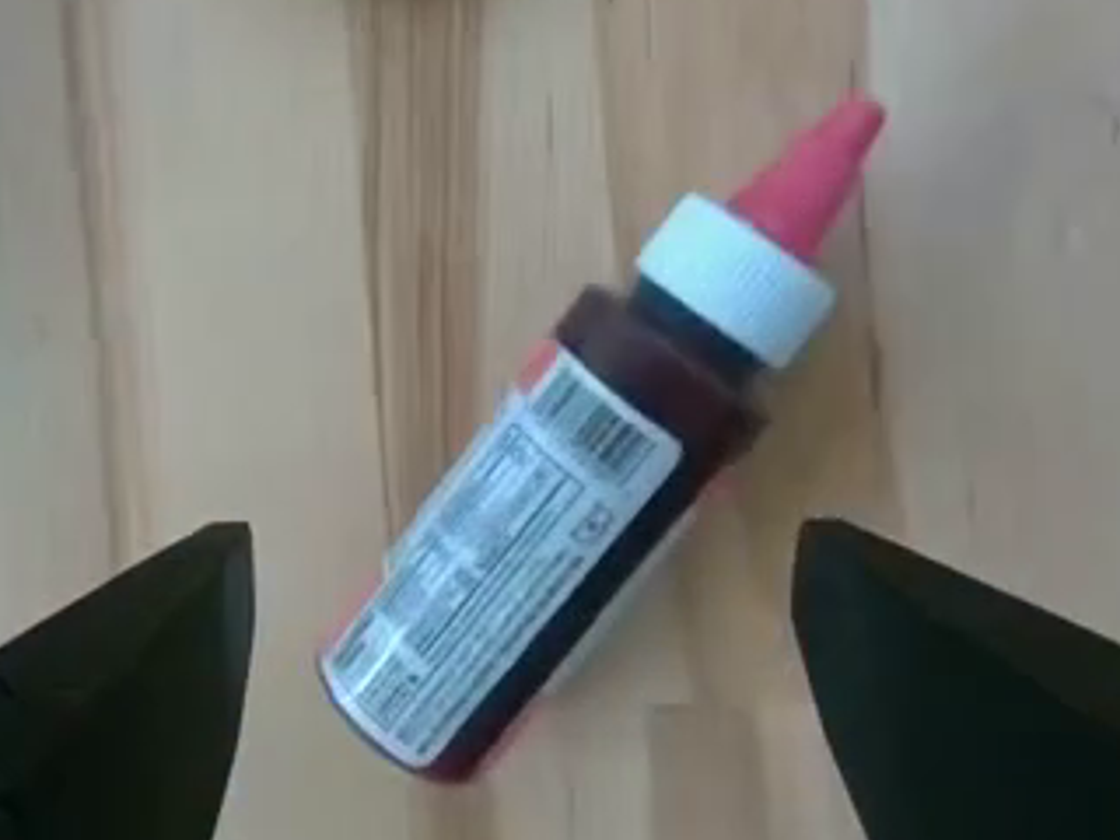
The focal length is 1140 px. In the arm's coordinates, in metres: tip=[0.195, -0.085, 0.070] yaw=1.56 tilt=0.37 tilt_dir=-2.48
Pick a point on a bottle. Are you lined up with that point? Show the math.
Bottle: pixel (561, 505)
Where the gripper would land: (579, 488)
Gap right in the image ≈ -0.002 m
Gap up in the image ≈ -0.003 m
Image right, in the arm's axes = (cos(yaw), sin(yaw)) = (cos(1.56), sin(1.56)) = (0.011, 1.000)
Image up, in the arm's axes = (-sin(yaw), cos(yaw)) = (-1.000, 0.011)
Move = gap right · image right + gap up · image up = -0.002 · (0.011, 1.000) + (-0.003) · (-1.000, 0.011) = (0.003, -0.002) m
New position = tip + move = (0.195, -0.085) + (0.003, -0.002) = (0.198, -0.087) m
Length of the move = √(0.003² + (-0.002)²) = 0.004 m
Lined up (within 0.02 m)? 0.004 < 0.02, so yes
